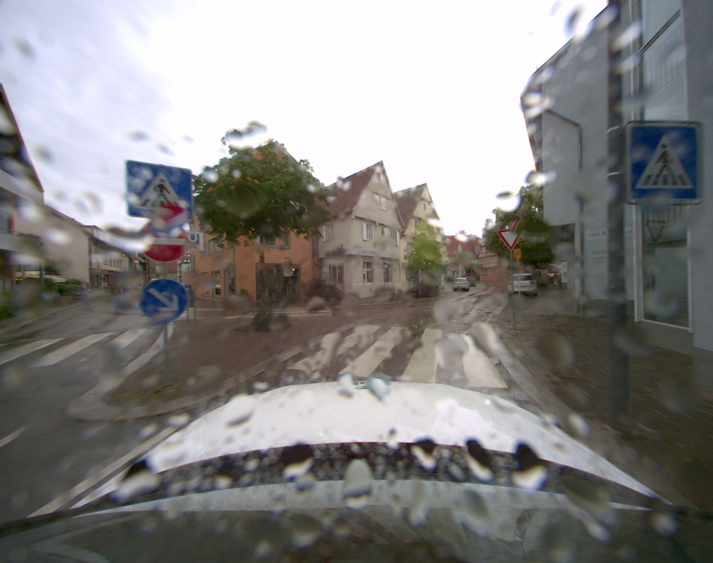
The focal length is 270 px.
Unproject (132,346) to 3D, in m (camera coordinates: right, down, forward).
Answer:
(-5.78, 1.65, 6.75)

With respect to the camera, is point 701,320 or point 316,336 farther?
point 316,336

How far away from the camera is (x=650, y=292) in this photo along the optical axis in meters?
5.94

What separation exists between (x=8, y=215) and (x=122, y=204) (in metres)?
26.5

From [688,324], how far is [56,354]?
38.9 feet

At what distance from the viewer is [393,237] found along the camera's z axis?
83.9 feet

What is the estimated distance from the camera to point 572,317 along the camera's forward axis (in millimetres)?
9344

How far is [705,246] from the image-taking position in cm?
356

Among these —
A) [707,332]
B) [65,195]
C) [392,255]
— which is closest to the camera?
[65,195]

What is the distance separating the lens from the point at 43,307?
15.5 meters

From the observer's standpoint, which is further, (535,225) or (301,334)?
(535,225)

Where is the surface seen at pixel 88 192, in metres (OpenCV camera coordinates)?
(-3.45, -1.09, 3.38)

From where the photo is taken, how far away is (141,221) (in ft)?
11.9

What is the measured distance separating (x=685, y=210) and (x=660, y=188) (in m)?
1.92

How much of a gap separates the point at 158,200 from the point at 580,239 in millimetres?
12469

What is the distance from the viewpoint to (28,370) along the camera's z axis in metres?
4.90

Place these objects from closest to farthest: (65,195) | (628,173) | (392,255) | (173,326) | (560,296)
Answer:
(628,173)
(65,195)
(173,326)
(560,296)
(392,255)

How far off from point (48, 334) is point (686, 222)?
54.1 feet

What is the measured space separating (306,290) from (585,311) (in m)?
18.0

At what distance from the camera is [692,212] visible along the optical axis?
3.71m

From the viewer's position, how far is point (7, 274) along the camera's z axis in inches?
713

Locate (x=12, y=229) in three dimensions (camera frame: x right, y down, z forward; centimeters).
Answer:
(-2463, -352, 1883)

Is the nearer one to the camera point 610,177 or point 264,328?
point 610,177
